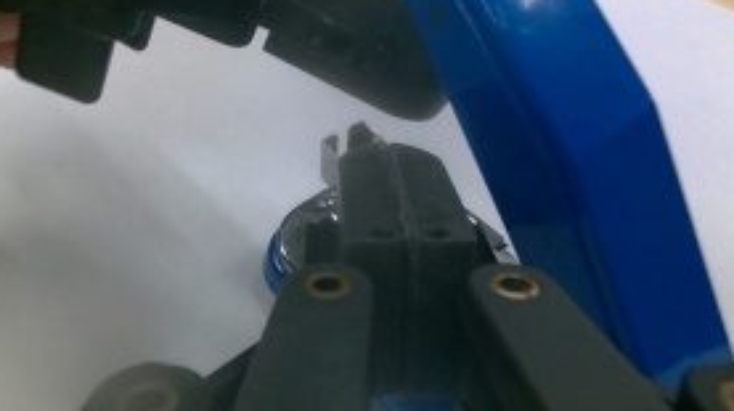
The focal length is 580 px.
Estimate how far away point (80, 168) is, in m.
0.203
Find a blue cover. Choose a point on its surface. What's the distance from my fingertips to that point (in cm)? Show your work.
Where the fingertips would meet: at (378, 200), depth ≈ 11.2 cm
Blue cover: at (547, 88), depth ≈ 9.1 cm
Forward = object depth − fingertip depth = 9.1 − 11.2 = -2.1 cm
Right of the fingertips ≈ 2.5 cm
Down from the fingertips ≈ -1.9 cm
Distance = √(forward² + right² + down²) = √((-2.1)² + 2.5² + (-1.9)²) = 3.8 cm
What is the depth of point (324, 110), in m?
0.224
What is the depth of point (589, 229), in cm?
9.3
